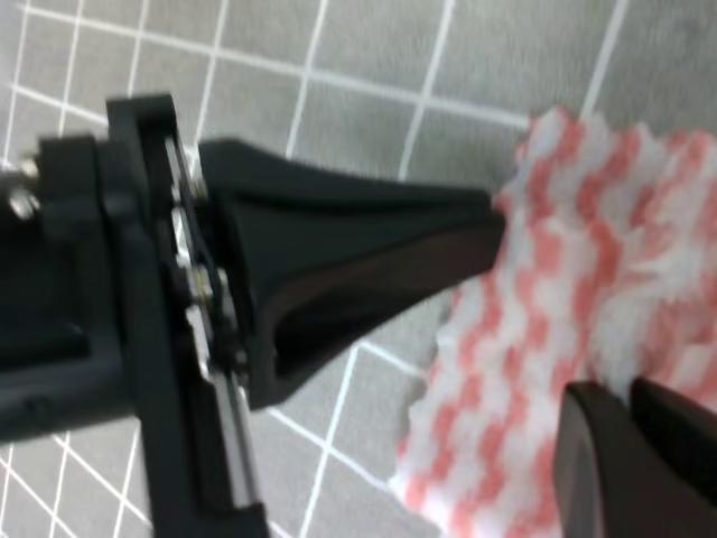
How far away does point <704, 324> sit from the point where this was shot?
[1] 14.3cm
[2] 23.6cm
[1] 14.3cm
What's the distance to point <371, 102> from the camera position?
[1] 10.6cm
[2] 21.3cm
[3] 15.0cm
[2] 21.3cm
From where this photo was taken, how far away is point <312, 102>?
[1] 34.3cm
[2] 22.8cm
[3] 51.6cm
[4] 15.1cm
[2] 22.8cm
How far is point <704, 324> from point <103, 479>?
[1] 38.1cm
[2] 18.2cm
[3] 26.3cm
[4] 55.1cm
[3] 26.3cm
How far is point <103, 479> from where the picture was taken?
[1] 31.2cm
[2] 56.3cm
[1] 31.2cm
